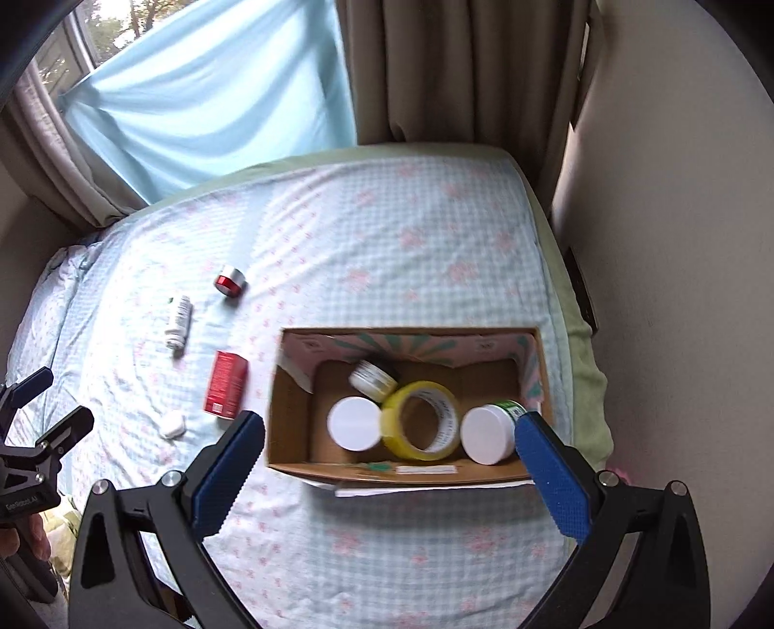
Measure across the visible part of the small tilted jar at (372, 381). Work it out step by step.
True size ~ 3.9 cm
Opposite edges: (364, 395), (381, 369)
Size in the image = sqrt((381 - 364)**2 + (395 - 369)**2) = 31 px
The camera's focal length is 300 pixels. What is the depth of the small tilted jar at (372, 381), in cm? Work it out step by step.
Distance = focal length * true size / size in the image = 300 * 3.9 / 31 = 37.7 cm
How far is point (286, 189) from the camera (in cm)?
63.2
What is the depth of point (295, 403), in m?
0.368
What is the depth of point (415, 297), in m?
0.434
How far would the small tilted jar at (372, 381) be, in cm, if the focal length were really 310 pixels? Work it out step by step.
Distance = focal length * true size / size in the image = 310 * 3.9 / 31 = 39.0 cm
